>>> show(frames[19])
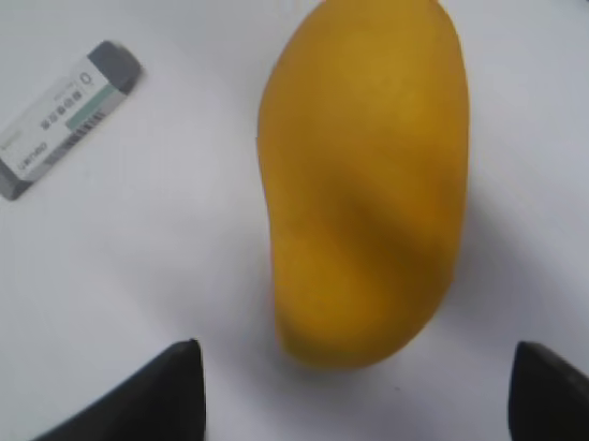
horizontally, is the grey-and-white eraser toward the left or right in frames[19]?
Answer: Left.
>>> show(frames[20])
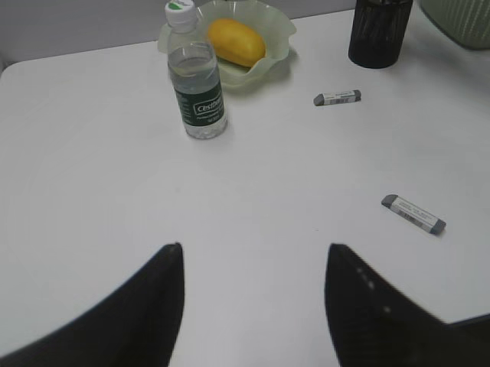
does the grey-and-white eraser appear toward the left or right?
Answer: Right.
